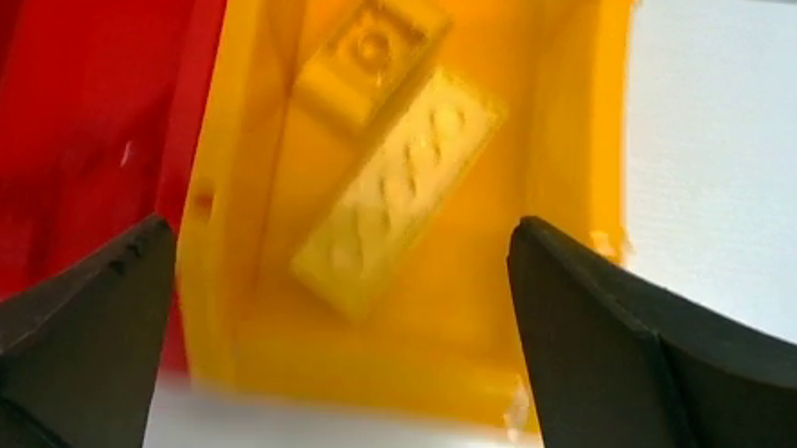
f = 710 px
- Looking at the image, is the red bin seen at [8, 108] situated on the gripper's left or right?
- left
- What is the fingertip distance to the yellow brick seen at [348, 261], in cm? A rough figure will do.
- about 11 cm
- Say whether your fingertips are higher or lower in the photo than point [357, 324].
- higher
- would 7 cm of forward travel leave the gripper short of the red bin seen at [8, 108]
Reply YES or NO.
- YES
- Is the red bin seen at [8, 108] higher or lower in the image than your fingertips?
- higher
